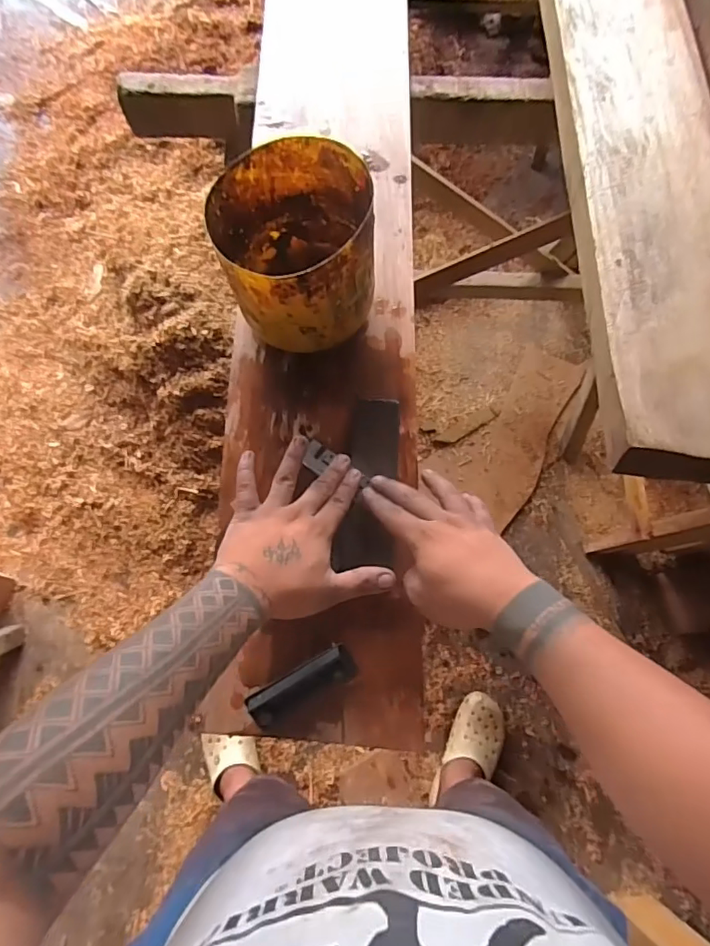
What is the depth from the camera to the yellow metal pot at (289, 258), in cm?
59.1
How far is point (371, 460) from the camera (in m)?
0.577
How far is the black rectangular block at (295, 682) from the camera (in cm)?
51.2
